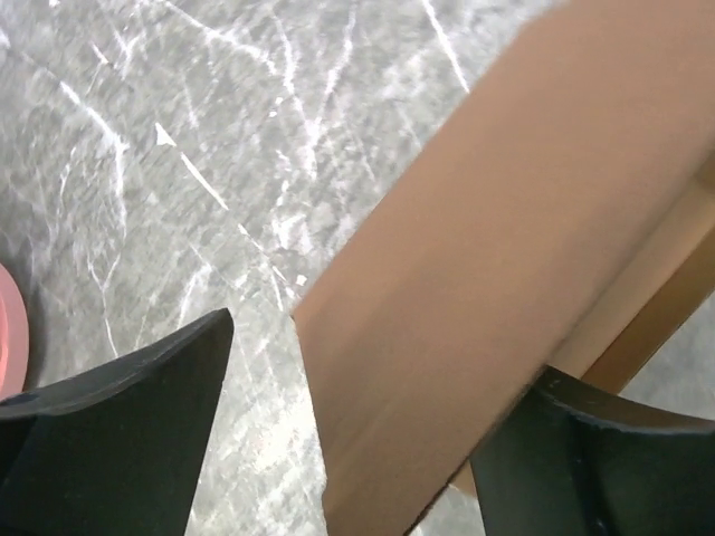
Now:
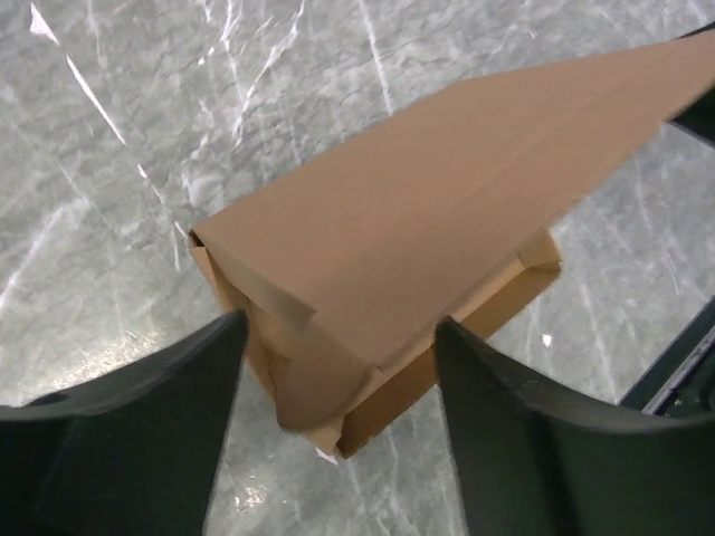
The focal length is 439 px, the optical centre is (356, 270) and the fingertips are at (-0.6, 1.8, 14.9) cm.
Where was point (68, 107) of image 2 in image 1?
[187, 193]
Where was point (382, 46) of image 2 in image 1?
[444, 14]
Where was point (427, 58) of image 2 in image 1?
[501, 2]
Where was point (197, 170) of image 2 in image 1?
[283, 214]
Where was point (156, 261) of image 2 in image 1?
[264, 305]
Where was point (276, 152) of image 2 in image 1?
[349, 174]
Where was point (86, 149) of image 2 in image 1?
[203, 223]
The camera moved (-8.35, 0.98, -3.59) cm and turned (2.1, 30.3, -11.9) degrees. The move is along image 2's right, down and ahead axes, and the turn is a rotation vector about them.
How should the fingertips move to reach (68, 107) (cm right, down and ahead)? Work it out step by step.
Same point in image 1: (187, 193)
Lens distortion: small
Corrected for the turn = (187, 193) rotated by (-2.1, -30.3, 11.9) degrees = (-152, 98)
Shift in x = -152 - 68 = -220 px
Pixels from centre = -152 - 356 = -508 px
Depth = (focal length * move right - pixels from centre * move ahead) / shift = (439 * (-8.35) - (-508) * (-3.59)) / (-220) = (-3665.65 - 1823.72) / (-220) = -5489.37 / (-220) = 25.0 cm
Right of the camera ≈ -16.6 cm
Down from the camera ≈ -9.4 cm
Offset = (right, down, depth) - fingertips = (-16.6, -9.4, 25.0) - (-0.6, 1.8, 14.9) = (-16.0, -11.2, 10.1) cm
Would closing now pinch that exact spot? no
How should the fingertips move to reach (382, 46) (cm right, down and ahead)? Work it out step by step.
Same point in image 1: (444, 14)
Lens distortion: small
Corrected for the turn = (444, 14) rotated by (-2.1, -30.3, 11.9) degrees = (258, 33)
Shift in x = 258 - 382 = -124 px
Pixels from centre = 258 - 356 = -98 px
Depth = (focal length * move right - pixels from centre * move ahead) / shift = (439 * (-8.35) - (-98) * (-3.59)) / (-124) = (-3665.65 - 351.82) / (-124) = -4017.47 / (-124) = 32.4 cm
Right of the camera ≈ 2.0 cm
Down from the camera ≈ -16.7 cm
Offset = (right, down, depth) - fingertips = (2.0, -16.7, 32.4) - (-0.6, 1.8, 14.9) = (2.6, -18.5, 17.5) cm
Would closing now pinch that exact spot? no
